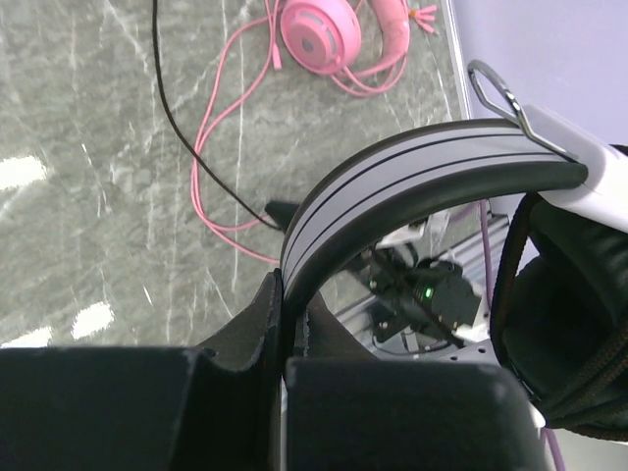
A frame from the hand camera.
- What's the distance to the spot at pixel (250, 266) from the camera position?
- Roughly 20.3 inches.
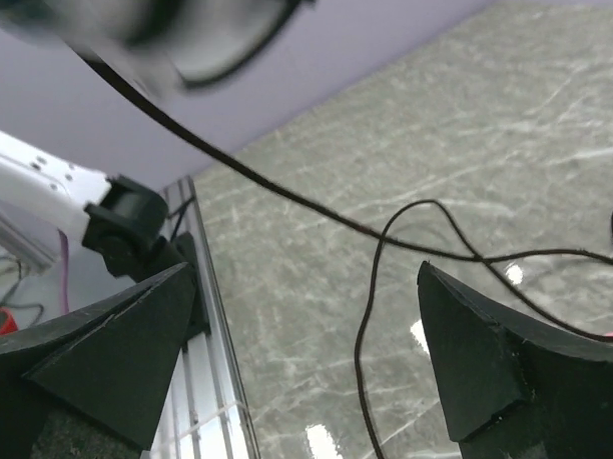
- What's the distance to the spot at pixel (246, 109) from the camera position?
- Roughly 28.6 inches.
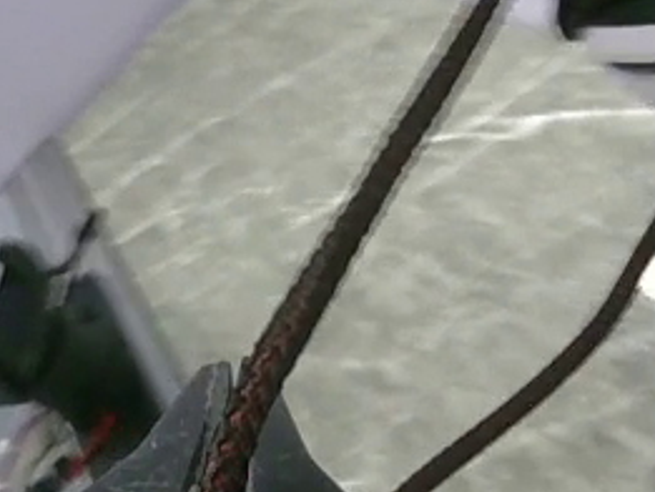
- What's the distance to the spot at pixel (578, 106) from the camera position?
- Roughly 21.9 inches.
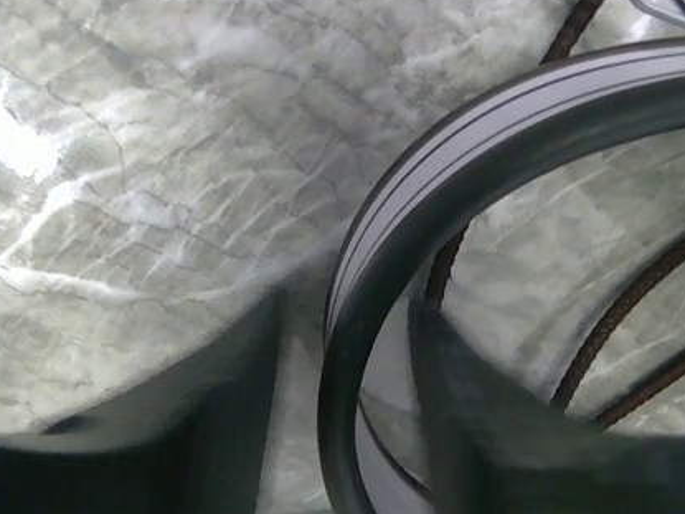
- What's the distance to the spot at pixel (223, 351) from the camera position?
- Roughly 4.3 inches.
